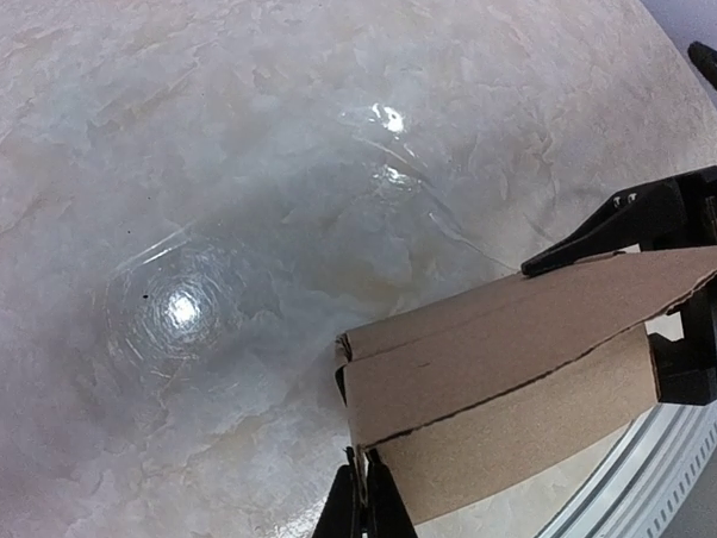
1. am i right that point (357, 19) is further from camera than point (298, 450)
Yes.
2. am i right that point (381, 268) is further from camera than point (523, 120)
No.
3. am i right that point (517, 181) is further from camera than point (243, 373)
Yes.
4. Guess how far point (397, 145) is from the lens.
I'd say 10.1 inches.
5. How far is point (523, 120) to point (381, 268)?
About 6.5 inches apart.
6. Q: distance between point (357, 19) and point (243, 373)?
It's about 9.9 inches.
